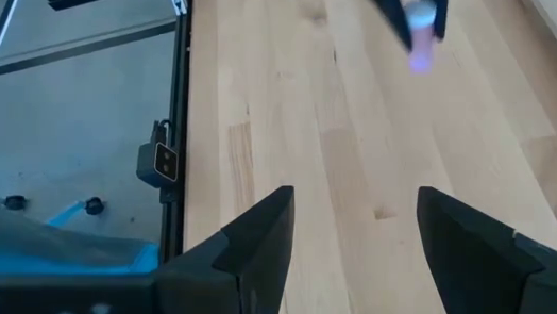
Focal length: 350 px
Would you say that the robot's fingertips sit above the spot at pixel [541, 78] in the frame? No
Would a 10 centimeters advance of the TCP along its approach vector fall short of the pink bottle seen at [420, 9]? Yes
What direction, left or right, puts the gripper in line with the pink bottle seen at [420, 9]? Right
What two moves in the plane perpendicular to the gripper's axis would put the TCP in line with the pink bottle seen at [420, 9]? 6.2 centimeters right; 5.3 centimeters up
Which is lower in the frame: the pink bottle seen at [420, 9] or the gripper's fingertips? The gripper's fingertips
